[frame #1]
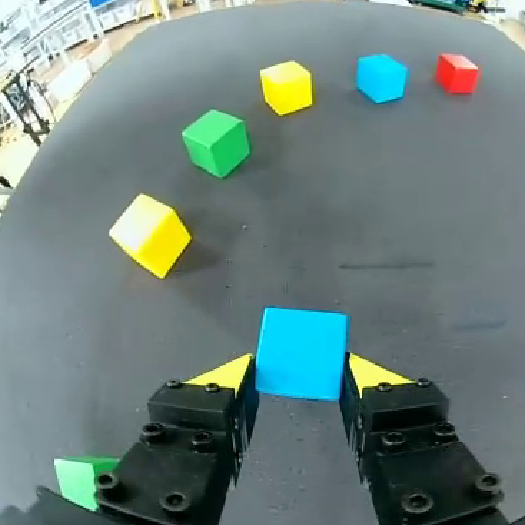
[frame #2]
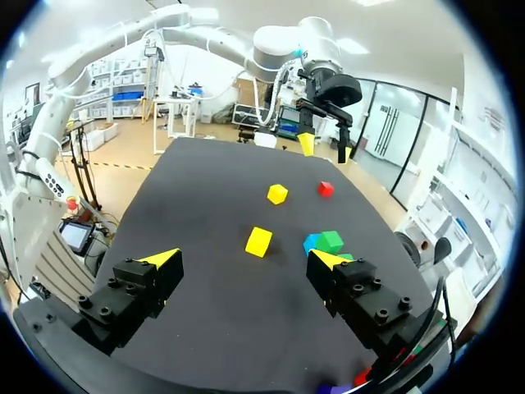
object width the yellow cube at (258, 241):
3 cm
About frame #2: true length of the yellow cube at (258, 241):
4 cm
